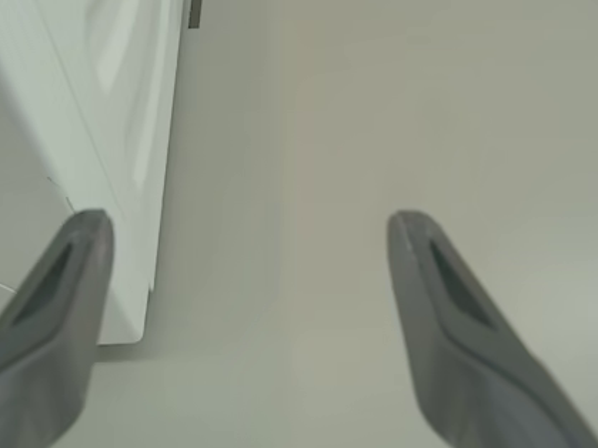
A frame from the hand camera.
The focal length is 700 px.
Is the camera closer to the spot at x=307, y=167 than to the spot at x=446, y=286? No
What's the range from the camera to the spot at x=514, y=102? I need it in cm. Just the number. 61.7
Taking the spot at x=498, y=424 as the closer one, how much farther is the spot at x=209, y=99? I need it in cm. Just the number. 55.3
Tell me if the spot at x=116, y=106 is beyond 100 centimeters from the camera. No
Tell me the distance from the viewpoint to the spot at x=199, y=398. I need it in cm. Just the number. 45.6
